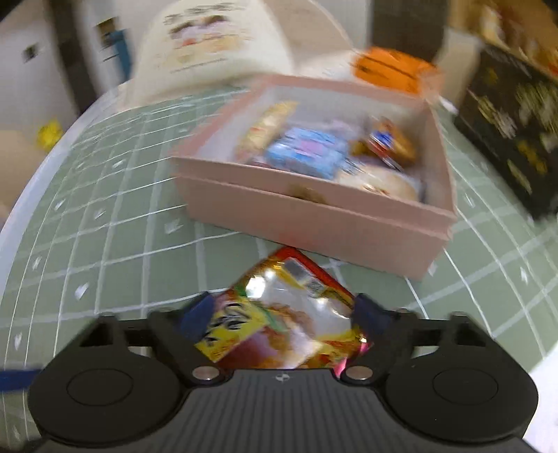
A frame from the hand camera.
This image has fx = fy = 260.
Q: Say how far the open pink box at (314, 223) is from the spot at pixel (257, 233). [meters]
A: 0.054 meters.
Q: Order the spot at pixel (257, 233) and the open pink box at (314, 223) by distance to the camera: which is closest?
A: The open pink box at (314, 223).
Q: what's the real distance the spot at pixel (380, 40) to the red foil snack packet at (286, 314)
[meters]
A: 2.055 meters.
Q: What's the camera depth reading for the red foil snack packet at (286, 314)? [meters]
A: 0.130 meters.
